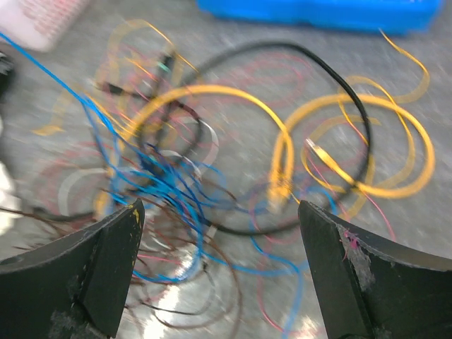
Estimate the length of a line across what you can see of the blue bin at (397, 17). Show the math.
Physical size ≈ 28.2 cm
Edges: (218, 17), (434, 17)
Size in pixels = 434 - 218 = 216 px
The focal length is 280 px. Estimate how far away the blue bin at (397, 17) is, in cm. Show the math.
Depth = focal length × physical size / size in pixels = 280 × 28.2 / 216 = 36.6 cm
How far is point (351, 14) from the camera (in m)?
0.35
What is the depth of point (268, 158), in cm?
32.5
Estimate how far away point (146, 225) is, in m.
0.31
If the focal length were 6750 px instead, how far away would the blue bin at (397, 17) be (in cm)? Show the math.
Depth = focal length × physical size / size in pixels = 6750 × 28.2 / 216 = 881.2 cm
